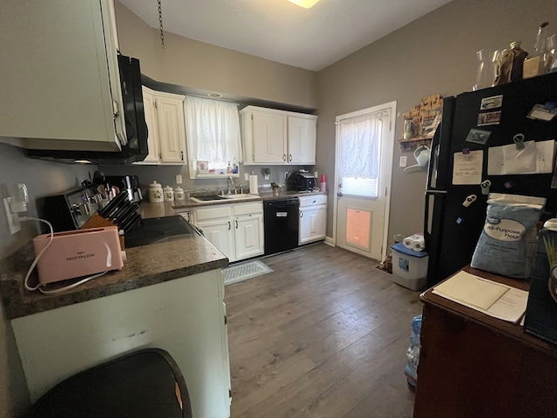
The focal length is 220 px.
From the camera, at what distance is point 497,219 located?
1.03m

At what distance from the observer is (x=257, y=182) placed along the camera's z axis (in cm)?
377

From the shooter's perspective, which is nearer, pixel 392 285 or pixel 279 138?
pixel 392 285

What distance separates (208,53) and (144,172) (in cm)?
172

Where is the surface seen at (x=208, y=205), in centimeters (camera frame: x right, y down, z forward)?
(-87, -4, 279)

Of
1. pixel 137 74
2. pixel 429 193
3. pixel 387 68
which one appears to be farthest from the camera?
pixel 387 68

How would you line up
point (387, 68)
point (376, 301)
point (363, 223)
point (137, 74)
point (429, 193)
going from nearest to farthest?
1. point (137, 74)
2. point (429, 193)
3. point (376, 301)
4. point (387, 68)
5. point (363, 223)

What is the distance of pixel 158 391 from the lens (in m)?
0.69

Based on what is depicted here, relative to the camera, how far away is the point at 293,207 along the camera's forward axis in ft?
11.3

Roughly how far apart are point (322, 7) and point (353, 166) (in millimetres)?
1880

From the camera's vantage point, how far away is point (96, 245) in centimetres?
79

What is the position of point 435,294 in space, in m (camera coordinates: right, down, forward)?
(0.63, 0.34, 0.90)

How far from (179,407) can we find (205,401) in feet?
1.46

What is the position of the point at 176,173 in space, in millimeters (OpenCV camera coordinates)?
(-1431, -492, 3147)

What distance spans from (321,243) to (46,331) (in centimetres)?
353

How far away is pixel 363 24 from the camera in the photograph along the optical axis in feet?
8.23

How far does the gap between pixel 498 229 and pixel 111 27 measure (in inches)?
67.4

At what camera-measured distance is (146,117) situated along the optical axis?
2.52 m

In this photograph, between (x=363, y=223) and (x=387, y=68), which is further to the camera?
(x=363, y=223)

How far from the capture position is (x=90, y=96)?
0.71m

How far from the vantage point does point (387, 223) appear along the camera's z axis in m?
2.98

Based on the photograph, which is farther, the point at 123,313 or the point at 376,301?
the point at 376,301

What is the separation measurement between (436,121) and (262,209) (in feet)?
7.41
